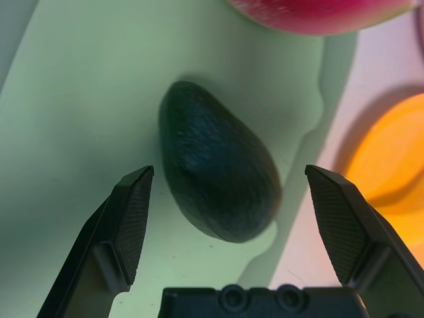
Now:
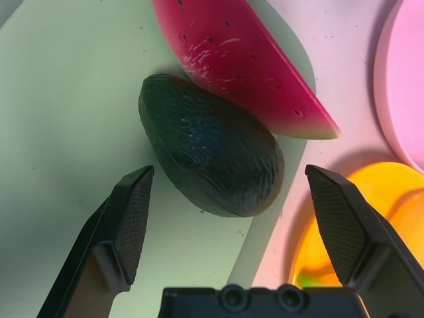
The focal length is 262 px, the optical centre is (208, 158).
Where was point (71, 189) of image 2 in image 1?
[134, 118]
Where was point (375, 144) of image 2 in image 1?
[421, 78]
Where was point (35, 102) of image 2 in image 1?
[99, 37]
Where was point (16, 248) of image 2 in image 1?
[91, 171]
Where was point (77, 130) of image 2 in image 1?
[136, 64]
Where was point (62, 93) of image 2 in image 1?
[122, 29]
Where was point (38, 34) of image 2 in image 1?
out of view
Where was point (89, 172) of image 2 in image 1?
[148, 103]
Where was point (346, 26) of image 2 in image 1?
out of view
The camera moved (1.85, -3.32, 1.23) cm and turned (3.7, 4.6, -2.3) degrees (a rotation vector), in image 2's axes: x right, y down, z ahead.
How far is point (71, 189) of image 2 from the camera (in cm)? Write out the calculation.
Match in image 1: (134, 118)
Lens distortion: small
Corrected for the turn = (134, 118) rotated by (-3.7, -4.6, 2.3) degrees = (113, 131)
Disparity in y = 131 - 189 = -58 px
Pixels from centre = 131 - 158 = -27 px
Depth = (focal length * move down - pixels from centre * move ahead) / disparity = (262 * (-3.32) - (-27) * 1.23) / (-58) = (-869.84 - (-33.21)) / (-58) = -836.63 / (-58) = 14.4 cm
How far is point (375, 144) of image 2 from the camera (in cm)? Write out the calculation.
Match in image 1: (421, 78)
Lens distortion: small
Corrected for the turn = (421, 78) rotated by (-3.7, -4.6, 2.3) degrees = (388, 108)
Disparity in y = 108 - 144 = -36 px
Pixels from centre = 108 - 158 = -50 px
Depth = (focal length * move down - pixels from centre * move ahead) / disparity = (262 * (-3.32) - (-50) * 1.23) / (-36) = (-869.84 - (-61.5)) / (-36) = -808.34 / (-36) = 22.5 cm
